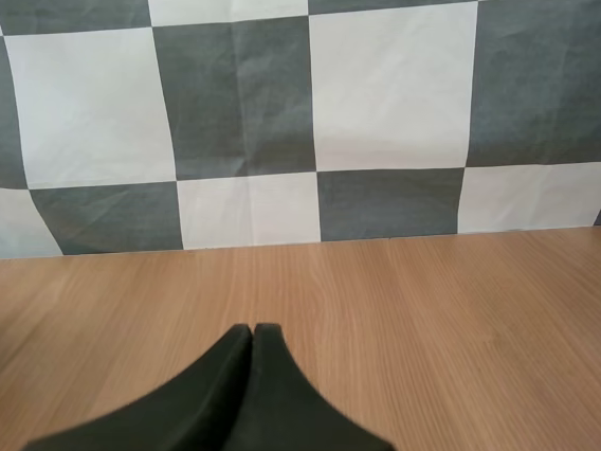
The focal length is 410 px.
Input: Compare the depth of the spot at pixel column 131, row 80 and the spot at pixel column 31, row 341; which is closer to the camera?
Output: The spot at pixel column 31, row 341
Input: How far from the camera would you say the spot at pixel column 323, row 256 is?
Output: 439 mm
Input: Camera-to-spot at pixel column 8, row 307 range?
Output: 386 mm
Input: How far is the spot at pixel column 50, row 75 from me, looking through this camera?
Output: 422 mm
